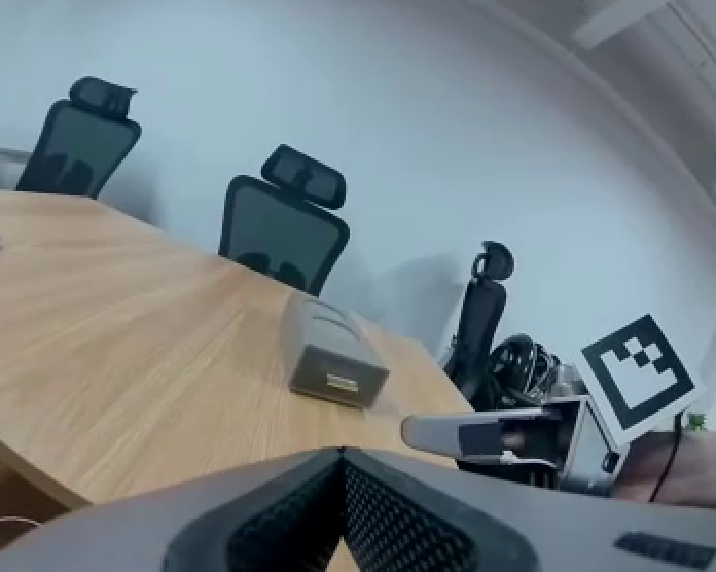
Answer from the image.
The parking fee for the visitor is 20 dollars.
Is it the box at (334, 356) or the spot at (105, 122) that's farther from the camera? The spot at (105, 122).
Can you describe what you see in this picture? A light wooden table with a grey box-like object on it stands in front of a pale wall, with black office chairs around it and another gripper-like device with a black-and-white square marker on the right.
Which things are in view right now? I can see a wooden table, black chairs with headrests, a grey box-like object, a black-and-white square marker, a gripper-like device and a pale wall.
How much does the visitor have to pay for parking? The visitor has to pay 20 dollars for parking.
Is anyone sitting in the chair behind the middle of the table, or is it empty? The chair is empty.
